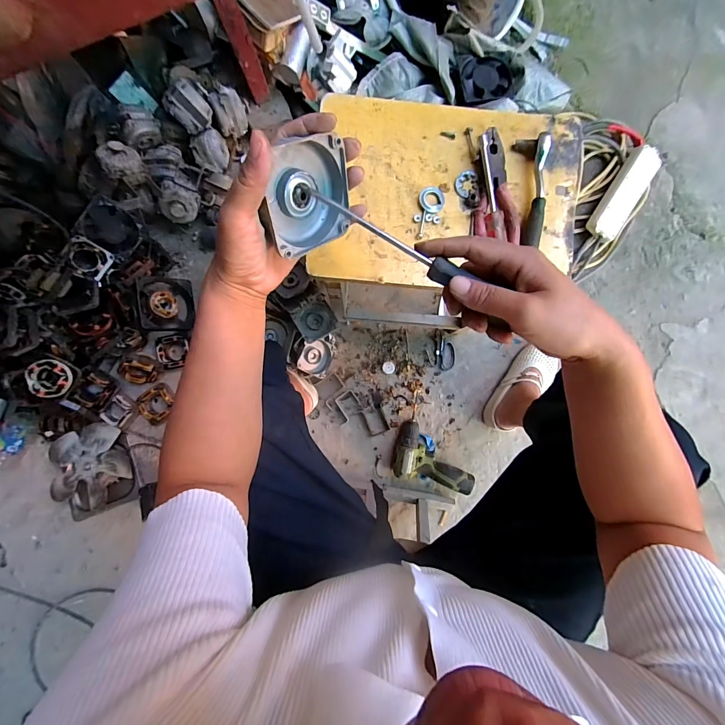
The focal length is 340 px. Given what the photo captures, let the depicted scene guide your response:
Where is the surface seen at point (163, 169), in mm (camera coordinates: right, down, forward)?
(-446, -432, 772)

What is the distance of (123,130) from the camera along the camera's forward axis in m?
0.727

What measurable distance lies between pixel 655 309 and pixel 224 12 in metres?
1.142

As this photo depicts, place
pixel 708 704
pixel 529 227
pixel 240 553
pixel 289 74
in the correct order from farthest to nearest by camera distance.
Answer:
pixel 289 74
pixel 529 227
pixel 240 553
pixel 708 704

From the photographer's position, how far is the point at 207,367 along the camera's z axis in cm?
29.9

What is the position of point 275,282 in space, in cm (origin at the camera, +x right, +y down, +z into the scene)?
(-7.9, -7.3, 31.4)

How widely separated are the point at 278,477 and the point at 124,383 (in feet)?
2.089

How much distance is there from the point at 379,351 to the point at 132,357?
1.882 ft

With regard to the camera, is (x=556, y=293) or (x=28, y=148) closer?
(x=556, y=293)

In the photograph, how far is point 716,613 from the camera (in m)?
0.220

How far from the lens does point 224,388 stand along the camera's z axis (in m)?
0.306

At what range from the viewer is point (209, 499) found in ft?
0.944

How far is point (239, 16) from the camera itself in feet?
2.053

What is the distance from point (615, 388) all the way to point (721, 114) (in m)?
1.216

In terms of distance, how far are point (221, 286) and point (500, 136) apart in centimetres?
39.3

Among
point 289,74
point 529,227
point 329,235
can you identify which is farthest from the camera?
point 289,74

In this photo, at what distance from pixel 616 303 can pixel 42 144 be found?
1.414m

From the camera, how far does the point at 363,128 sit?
0.434 metres

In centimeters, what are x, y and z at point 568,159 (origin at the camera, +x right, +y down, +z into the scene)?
(26.5, -26.1, 44.0)

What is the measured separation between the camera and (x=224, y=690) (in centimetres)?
16.6

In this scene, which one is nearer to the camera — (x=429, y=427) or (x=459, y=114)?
(x=459, y=114)

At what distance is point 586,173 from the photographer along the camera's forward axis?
0.869 m

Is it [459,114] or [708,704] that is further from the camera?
[459,114]
